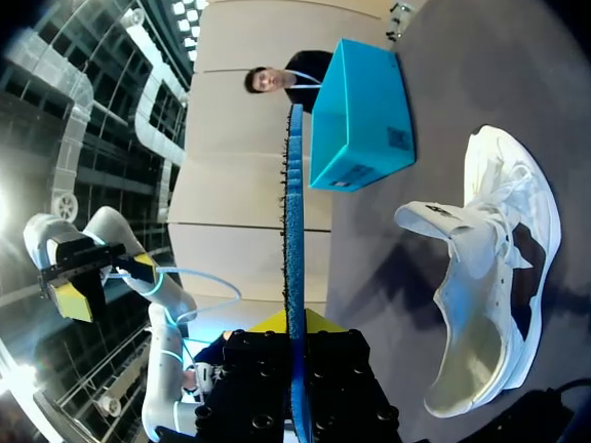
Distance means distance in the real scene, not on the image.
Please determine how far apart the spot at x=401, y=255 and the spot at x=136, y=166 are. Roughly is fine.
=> 6.47 m
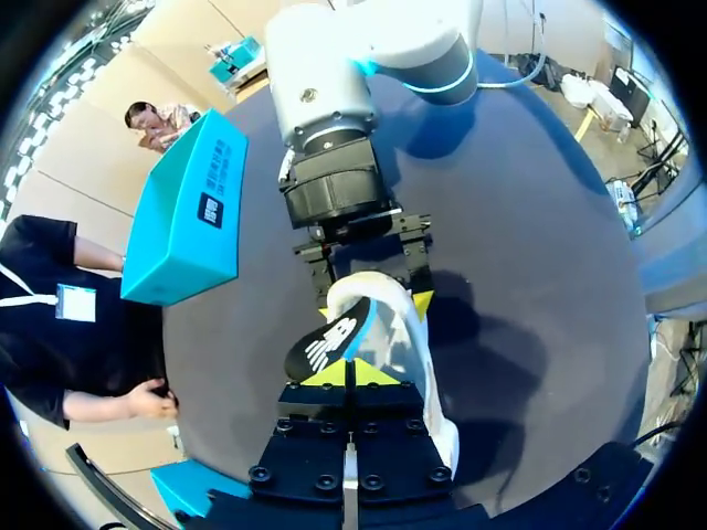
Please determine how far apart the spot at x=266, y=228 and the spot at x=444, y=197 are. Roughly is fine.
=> 0.28 m
